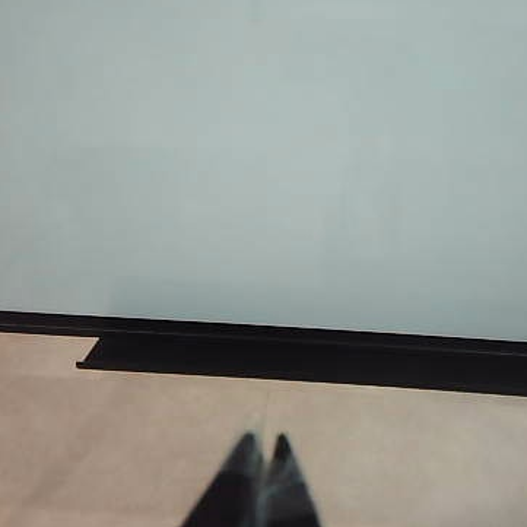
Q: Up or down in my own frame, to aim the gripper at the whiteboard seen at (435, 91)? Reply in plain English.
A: In the gripper's frame, the vertical direction toward the whiteboard seen at (435, 91) is down.
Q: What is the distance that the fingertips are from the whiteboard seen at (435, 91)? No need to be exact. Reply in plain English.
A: The fingertips are 381 mm from the whiteboard seen at (435, 91).
